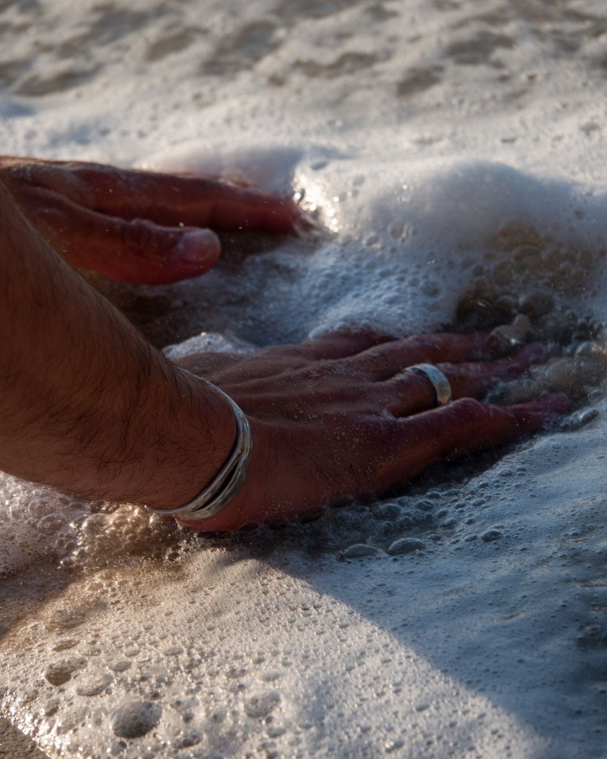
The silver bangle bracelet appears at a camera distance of 51 cm.
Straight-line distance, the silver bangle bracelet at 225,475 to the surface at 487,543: 11 cm.
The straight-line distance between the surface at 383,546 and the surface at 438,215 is 27 cm.
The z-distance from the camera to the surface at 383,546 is 53 cm.
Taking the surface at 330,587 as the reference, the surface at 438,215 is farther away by 23 cm.
